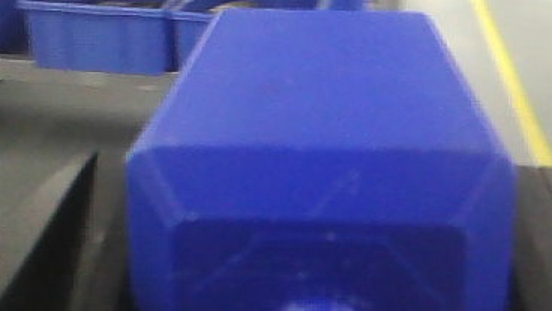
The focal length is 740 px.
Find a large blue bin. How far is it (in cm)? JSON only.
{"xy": [92, 21], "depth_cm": 170.9}
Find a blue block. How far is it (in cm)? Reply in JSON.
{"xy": [321, 176], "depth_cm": 8.0}
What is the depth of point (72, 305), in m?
0.086
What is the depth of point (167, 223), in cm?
7.6
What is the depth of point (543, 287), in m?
0.084
